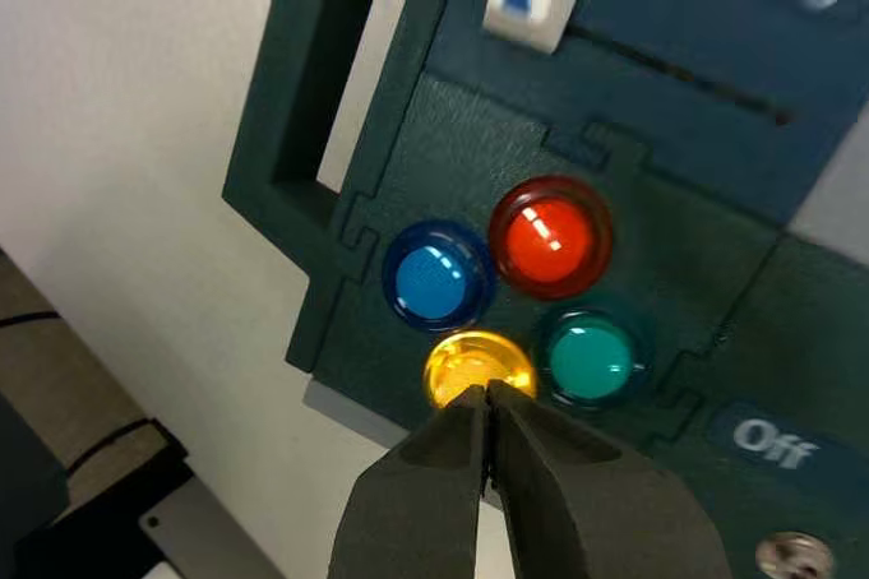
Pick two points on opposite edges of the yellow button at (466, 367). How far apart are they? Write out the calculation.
Actual size ≈ 3.2 cm
Edge pixels: (423, 372), (529, 360)
Apparent size = √((529 - 423)² + (372 - 360)²) = 107 px
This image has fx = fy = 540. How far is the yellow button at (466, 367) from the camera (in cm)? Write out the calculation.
Distance from the camera = focal length · actual size / apparent size = 540 · 3.2 / 107 = 16.1 cm
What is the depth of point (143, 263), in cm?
29.0
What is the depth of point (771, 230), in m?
0.13
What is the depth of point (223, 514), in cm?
50.3
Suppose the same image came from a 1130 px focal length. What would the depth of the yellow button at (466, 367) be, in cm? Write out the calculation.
Distance from the camera = focal length · actual size / apparent size = 1130 · 3.2 / 107 = 33.8 cm
